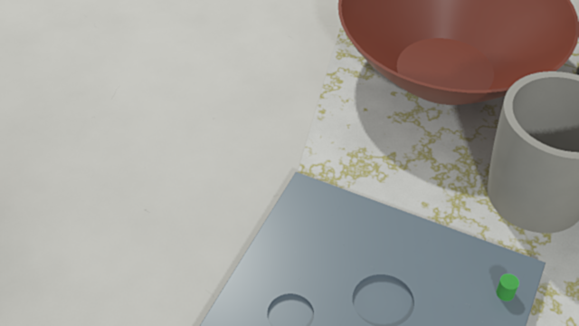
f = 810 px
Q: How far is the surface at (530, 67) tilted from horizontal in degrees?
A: Around 49 degrees.
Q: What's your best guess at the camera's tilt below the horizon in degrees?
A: Around 48 degrees.
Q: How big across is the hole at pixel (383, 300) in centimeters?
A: Around 3.6 cm.
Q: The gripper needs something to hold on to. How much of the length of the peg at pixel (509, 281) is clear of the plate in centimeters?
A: Around 1.3 cm.
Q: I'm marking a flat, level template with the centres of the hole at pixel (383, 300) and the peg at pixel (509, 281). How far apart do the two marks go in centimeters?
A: Around 7.3 cm.
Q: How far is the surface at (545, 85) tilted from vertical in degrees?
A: Around 1 degree.
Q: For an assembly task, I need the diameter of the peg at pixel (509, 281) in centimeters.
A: Around 1.1 cm.
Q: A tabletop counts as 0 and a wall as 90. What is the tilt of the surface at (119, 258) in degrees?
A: Around 0 degrees.
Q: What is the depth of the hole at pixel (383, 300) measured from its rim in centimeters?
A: Around 0.4 cm.
